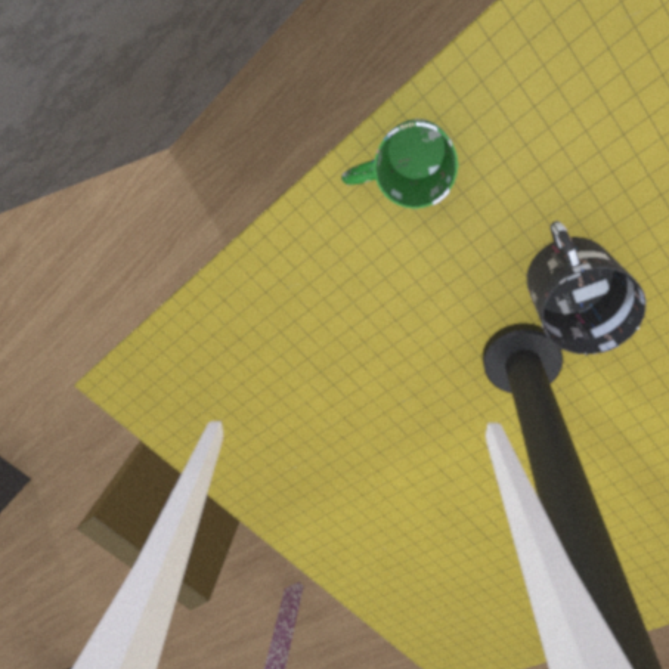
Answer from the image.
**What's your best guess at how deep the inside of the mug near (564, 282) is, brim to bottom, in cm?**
approx. 8.3 cm

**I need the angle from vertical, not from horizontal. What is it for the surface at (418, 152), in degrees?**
approx. 90 degrees

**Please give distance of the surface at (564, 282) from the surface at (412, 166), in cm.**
approx. 20.9 cm

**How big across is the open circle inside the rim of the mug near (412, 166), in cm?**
approx. 6.8 cm

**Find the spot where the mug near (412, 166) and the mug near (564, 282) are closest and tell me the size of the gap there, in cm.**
approx. 11.1 cm

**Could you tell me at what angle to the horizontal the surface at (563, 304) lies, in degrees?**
approx. 2 degrees

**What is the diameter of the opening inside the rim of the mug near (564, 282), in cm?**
approx. 9.0 cm

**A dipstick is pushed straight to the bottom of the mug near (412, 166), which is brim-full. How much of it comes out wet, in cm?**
approx. 8.3 cm

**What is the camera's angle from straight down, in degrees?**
approx. 31 degrees

